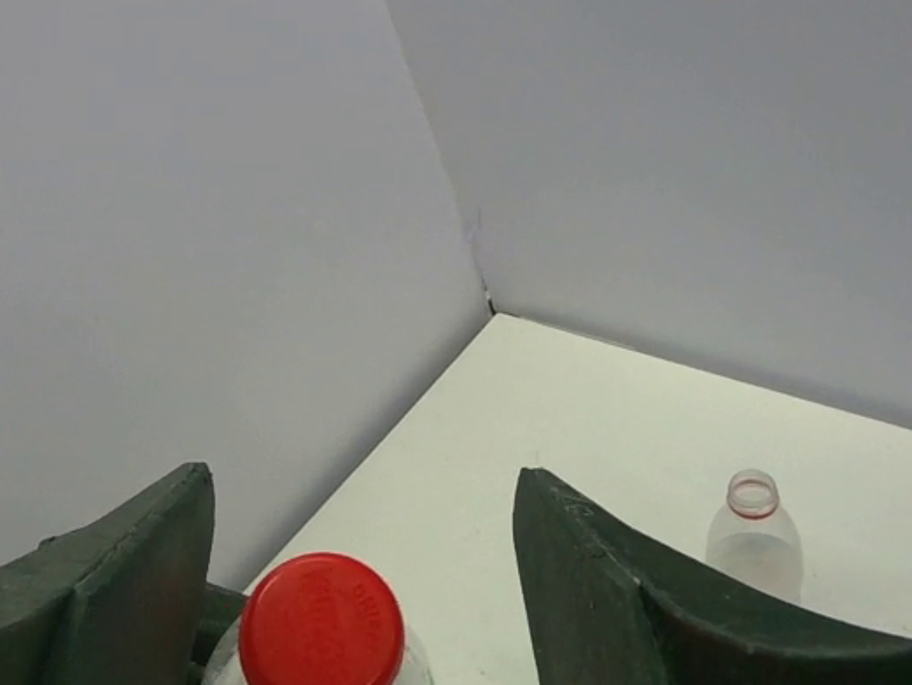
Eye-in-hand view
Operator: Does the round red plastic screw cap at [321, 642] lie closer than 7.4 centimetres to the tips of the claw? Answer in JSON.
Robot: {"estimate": true}
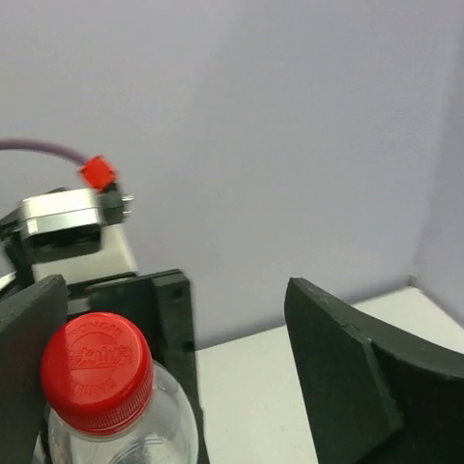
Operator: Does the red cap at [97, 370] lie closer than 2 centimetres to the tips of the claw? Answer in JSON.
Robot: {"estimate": false}
